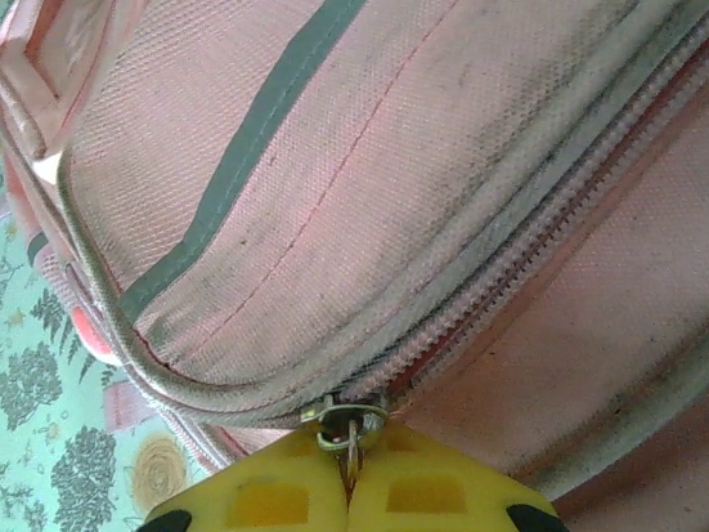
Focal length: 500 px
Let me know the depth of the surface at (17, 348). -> 335 mm
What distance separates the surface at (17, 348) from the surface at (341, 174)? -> 338 mm
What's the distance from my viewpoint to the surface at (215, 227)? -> 112 mm
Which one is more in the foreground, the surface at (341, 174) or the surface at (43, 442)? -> the surface at (341, 174)
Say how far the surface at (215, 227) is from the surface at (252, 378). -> 39 mm
